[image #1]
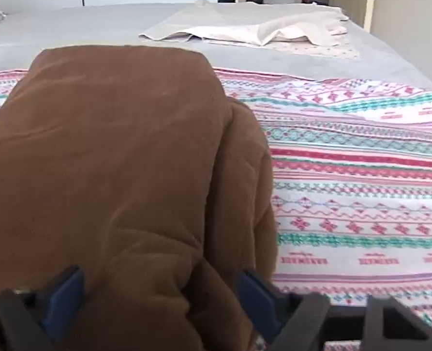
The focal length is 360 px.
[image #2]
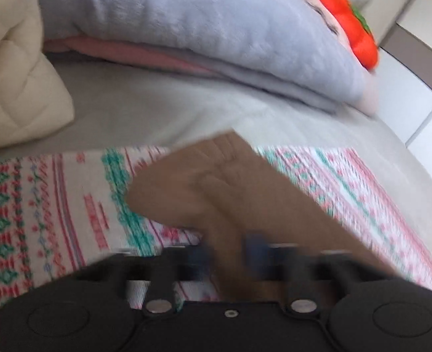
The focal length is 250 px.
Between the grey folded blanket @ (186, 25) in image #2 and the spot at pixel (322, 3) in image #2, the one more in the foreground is the grey folded blanket @ (186, 25) in image #2.
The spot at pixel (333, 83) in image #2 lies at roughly 43 cm from the camera.
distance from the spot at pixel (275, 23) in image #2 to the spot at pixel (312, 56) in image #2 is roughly 10 cm
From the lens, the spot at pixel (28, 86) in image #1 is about 31 cm away.
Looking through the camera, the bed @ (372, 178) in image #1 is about 39 cm away.
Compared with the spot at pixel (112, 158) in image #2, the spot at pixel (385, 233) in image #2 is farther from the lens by 10 cm.
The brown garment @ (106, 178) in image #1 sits 20 cm from the camera.
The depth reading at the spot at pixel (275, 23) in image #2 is 30 cm.
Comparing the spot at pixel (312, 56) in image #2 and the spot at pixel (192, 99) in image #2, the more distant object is the spot at pixel (312, 56) in image #2.
